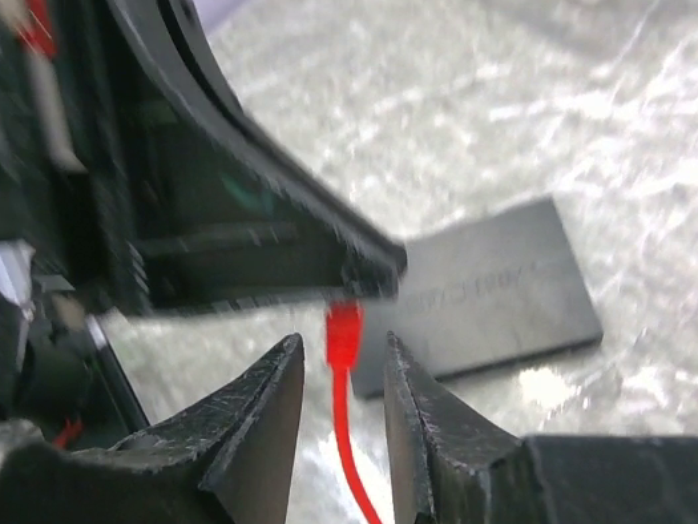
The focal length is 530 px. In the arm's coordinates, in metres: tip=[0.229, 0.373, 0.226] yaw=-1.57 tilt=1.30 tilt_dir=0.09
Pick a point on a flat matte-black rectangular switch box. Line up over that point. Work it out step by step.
Flat matte-black rectangular switch box: at (496, 294)
Where the gripper would land: (463, 439)
Gap right in the image ≈ 0.031 m
Gap up in the image ≈ 0.086 m
Image right, in the arm's axes = (cos(yaw), sin(yaw)) = (cos(-1.57), sin(-1.57)) = (0.001, -1.000)
Image up, in the arm's axes = (-sin(yaw), cos(yaw)) = (1.000, 0.001)
Move = gap right × image right + gap up × image up = 0.031 × (0.001, -1.000) + 0.086 × (1.000, 0.001) = (0.086, -0.031) m
Target = tip + move = (0.229, 0.373) + (0.086, -0.031) = (0.315, 0.342) m
Length of the move = √(0.086² + (-0.031)²) = 0.091 m
Lined up before moving (within 0.02 m)? 0.091 ≥ 0.02, so no
